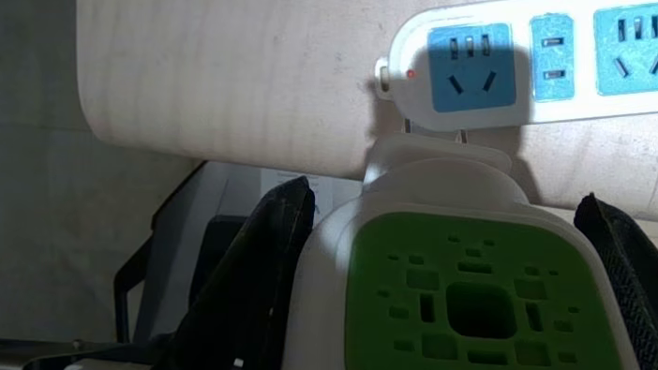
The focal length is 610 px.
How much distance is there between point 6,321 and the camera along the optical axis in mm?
1259

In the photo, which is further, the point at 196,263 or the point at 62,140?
the point at 62,140

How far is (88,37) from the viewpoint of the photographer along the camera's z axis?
0.307 metres

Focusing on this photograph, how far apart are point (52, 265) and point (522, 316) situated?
4.120ft

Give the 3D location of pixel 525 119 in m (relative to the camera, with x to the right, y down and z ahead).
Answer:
(0.079, -0.026, 0.239)

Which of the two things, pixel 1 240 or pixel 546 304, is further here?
pixel 1 240

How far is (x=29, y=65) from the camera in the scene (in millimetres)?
1131

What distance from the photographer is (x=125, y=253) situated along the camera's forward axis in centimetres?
115.8

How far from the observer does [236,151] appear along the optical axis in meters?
0.310

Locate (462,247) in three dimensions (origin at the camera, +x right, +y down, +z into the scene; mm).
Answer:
(21, 10, 93)

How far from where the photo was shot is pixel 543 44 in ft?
0.761

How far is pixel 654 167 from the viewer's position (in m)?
0.257

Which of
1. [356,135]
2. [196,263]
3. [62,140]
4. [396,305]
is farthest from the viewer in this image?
[62,140]

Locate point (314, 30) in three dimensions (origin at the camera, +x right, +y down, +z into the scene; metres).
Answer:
(-0.005, -0.070, 0.282)

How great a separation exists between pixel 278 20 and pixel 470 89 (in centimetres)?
9.8

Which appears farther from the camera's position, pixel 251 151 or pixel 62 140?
pixel 62 140

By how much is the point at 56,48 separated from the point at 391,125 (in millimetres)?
988

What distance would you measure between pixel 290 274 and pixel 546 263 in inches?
1.65

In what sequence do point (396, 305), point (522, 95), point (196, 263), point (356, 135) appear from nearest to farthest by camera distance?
point (396, 305) → point (522, 95) → point (356, 135) → point (196, 263)

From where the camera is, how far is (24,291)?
123.2 cm

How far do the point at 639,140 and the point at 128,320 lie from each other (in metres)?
0.844

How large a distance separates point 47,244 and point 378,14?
109.0 cm

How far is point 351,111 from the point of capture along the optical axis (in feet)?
0.930
